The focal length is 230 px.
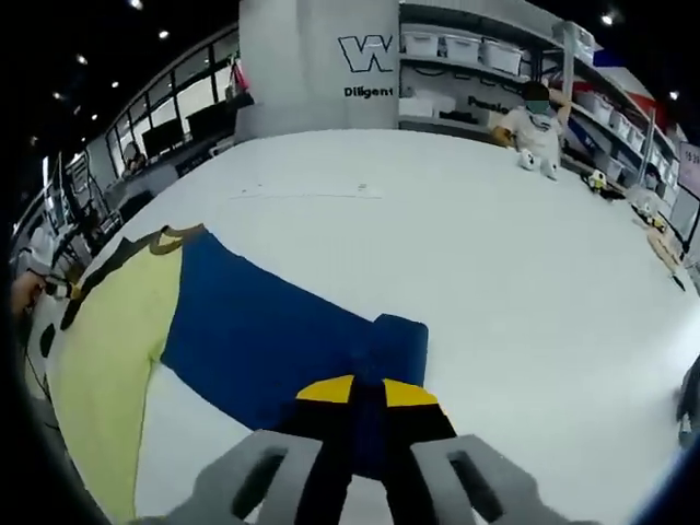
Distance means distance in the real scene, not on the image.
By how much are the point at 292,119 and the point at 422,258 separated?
1.004 meters

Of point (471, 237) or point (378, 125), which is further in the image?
point (378, 125)

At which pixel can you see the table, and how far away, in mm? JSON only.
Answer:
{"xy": [492, 284], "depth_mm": 202}

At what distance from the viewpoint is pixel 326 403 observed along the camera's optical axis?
82 mm

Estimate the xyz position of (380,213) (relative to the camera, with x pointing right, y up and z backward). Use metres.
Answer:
(0.024, 0.078, -0.293)

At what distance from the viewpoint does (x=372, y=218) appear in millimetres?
286

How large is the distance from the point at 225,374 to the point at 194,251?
0.195 meters

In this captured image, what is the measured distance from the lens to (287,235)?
266 mm

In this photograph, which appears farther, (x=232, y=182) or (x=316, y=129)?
(x=316, y=129)

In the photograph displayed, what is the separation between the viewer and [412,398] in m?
0.086

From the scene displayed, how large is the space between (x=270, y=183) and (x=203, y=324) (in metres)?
0.319

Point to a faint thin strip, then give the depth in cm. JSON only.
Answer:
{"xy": [306, 194], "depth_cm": 34.6}

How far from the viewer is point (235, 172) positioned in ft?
1.625

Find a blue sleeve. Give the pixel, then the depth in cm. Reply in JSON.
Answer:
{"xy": [273, 334], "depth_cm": 16.7}

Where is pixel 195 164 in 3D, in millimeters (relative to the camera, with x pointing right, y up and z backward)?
(-1571, 1032, -1572)

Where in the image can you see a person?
(536,126)

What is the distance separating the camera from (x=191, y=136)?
2.411 m

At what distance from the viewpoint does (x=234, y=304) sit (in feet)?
0.614

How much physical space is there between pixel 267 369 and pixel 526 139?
1.810m

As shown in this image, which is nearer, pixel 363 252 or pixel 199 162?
pixel 363 252

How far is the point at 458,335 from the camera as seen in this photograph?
16.7 centimetres
